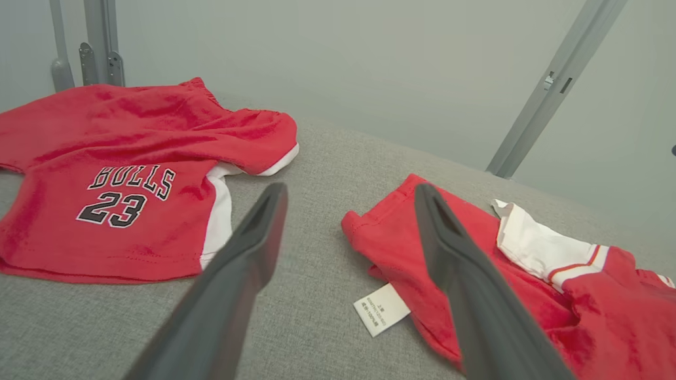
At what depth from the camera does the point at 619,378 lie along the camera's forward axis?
0.214 meters

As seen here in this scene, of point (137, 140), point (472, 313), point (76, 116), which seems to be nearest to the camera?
point (472, 313)

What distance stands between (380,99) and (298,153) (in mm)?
438

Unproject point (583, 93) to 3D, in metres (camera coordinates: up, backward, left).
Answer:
(0.212, -0.670, -0.537)

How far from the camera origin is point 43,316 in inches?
7.07

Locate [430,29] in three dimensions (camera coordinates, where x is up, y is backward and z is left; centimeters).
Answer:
(33.6, -64.7, -19.2)

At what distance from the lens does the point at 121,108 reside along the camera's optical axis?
1.104ft

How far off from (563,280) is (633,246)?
26.3 centimetres

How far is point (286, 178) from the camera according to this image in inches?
12.70

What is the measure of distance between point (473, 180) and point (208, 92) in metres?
0.369

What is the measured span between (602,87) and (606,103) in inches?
1.49

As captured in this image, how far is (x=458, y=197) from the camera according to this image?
35.4 cm

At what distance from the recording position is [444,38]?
653mm

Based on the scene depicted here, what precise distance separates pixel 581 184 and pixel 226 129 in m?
0.860

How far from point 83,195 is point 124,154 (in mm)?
50

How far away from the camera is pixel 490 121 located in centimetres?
73.2

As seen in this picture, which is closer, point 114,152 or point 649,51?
point 114,152

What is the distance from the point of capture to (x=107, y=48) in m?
0.776

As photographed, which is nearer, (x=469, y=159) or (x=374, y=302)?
(x=374, y=302)

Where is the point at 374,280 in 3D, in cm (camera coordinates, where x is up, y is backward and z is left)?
(-7.0, -25.0, -2.8)

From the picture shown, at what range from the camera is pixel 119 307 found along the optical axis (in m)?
0.193

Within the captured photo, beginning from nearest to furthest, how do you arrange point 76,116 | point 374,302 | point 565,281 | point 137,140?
point 374,302, point 565,281, point 137,140, point 76,116

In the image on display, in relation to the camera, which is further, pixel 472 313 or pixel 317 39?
pixel 317 39
